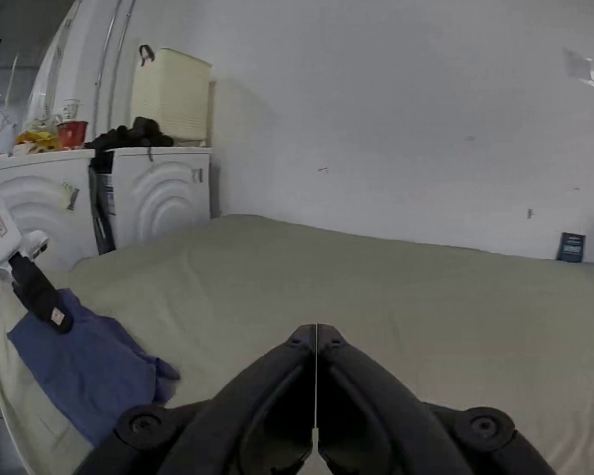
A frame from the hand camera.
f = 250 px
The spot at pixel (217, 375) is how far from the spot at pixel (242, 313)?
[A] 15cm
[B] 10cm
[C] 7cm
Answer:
[A]
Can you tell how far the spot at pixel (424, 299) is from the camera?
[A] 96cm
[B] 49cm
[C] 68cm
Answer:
[B]
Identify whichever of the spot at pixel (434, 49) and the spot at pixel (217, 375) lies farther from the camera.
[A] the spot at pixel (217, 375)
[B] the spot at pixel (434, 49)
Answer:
[B]
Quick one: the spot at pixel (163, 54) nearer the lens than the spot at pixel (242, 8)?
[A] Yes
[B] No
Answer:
[A]
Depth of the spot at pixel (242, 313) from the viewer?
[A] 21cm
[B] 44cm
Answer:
[B]
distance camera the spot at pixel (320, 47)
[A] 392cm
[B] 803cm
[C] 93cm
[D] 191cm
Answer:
[C]
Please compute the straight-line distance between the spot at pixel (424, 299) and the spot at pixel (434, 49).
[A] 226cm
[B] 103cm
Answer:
[B]
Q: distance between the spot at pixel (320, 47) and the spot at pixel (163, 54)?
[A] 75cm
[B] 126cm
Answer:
[A]
